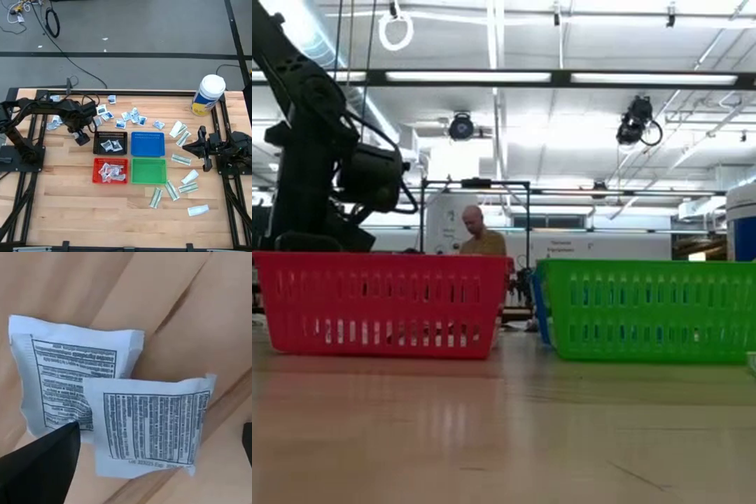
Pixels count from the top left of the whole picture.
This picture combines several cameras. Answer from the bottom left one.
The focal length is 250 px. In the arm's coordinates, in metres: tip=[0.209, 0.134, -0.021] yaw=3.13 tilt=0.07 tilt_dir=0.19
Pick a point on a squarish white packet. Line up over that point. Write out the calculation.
Squarish white packet: pixel (150, 426)
Where the gripper would land: (166, 435)
Gap right in the picture ≈ -0.006 m
Gap up in the picture ≈ 0.009 m
Picture right, in the arm's axes = (cos(yaw), sin(yaw)) = (cos(3.13), sin(3.13)) = (-1.000, 0.012)
Picture up, in the arm's axes = (-sin(yaw), cos(yaw)) = (-0.012, -1.000)
Move = gap right · picture right + gap up · picture up = -0.006 · (-1.000, 0.012) + 0.009 · (-0.012, -1.000) = (0.006, -0.009) m
Target = tip + move = (0.209, 0.134) + (0.006, -0.009) = (0.215, 0.125) m
Distance to move = √(0.006² + (-0.009)²) = 0.011 m
Already lined up (within 0.02 m)? 0.011 < 0.02, so yes
